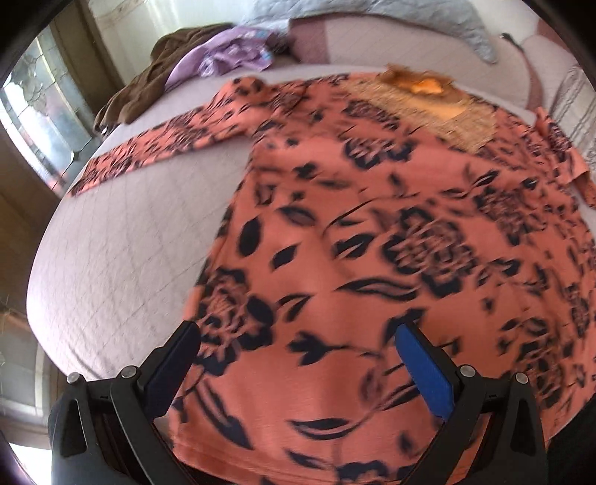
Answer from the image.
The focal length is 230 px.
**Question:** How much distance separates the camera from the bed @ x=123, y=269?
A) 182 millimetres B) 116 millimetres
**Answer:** A) 182 millimetres

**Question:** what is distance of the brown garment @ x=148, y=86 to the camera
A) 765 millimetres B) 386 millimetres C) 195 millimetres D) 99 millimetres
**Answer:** B) 386 millimetres

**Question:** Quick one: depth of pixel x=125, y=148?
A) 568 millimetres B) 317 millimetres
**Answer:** B) 317 millimetres

